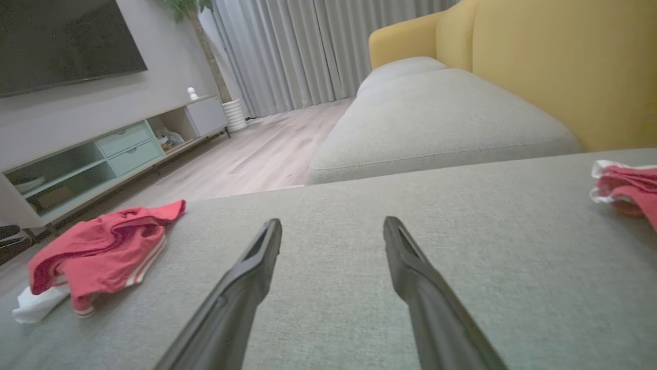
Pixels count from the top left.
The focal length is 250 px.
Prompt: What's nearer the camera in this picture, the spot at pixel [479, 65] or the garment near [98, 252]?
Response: garment near [98, 252]

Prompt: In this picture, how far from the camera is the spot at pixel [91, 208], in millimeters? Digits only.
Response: 1959

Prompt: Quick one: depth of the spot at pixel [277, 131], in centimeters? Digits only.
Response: 263.4

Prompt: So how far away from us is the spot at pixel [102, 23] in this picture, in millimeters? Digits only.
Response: 1933

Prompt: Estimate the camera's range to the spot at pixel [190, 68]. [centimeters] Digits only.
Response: 290.2

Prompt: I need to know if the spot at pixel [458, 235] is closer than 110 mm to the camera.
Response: No.

